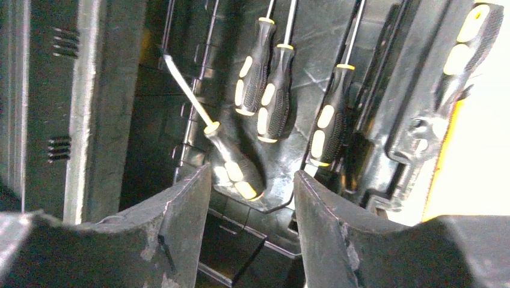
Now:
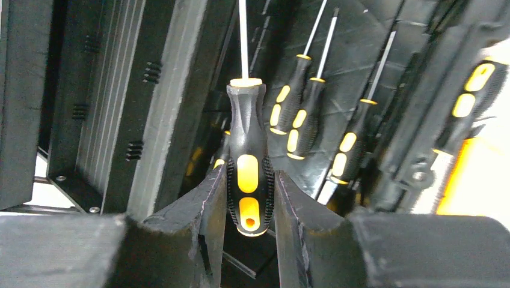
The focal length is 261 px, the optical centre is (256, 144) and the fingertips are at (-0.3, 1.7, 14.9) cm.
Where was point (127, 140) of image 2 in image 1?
[45, 136]
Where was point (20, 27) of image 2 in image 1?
out of view
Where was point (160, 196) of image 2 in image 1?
[91, 203]
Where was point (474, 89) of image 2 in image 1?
[467, 39]
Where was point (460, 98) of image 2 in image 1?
[452, 50]
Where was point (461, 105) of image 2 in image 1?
[453, 60]
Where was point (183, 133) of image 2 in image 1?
[110, 118]
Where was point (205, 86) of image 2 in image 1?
[133, 52]
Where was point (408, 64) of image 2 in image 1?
[387, 18]
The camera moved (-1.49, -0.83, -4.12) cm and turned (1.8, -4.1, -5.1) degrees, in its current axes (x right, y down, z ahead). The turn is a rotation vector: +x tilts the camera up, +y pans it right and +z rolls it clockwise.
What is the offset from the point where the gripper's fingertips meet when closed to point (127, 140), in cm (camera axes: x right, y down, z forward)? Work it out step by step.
Same point in image 1: (45, 136)
Lens distortion: small
Without the rotation = (45, 136) rotated by (-1.8, 4.1, 5.1) degrees = (76, 127)
Shift in x = 76 − 127 = -51 px
Pixels from centre = 76 − 256 = -180 px
Depth = (focal length × move right − pixels from centre × move ahead) ÷ shift = (261 × (-1.49) − (-180) × (-4.12)) ÷ (-51) = (-388.89 − 741.6) ÷ (-51) = -1130.49 ÷ (-51) = 22.2 cm
Right of the camera = (x − centre x) × depth ÷ focal length = (127 − 256) × 22.2 ÷ 261 = -11.0 cm
Down from the camera = (y − centre y) × depth ÷ focal length = (140 − 144) × 22.2 ÷ 261 = -0.3 cm
Offset = (right, down, depth) − fingertips = (-11.0, -0.3, 22.2) − (-0.3, 1.7, 14.9) = (-10.7, -2.0, 7.3) cm
Between the fingers? no
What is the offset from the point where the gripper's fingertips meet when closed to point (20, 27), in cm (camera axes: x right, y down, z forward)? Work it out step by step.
Same point in image 1: out of view, so can't triangulate
Depth by eye ≈ 16.9 cm
Right of the camera ≈ -15.5 cm
Down from the camera ≈ -7.7 cm
Offset = (right, down, depth) − fingertips = (-15.5, -7.7, 16.9) − (-0.3, 1.7, 14.9) = (-15.2, -9.4, 2.0) cm
Between the fingers? no
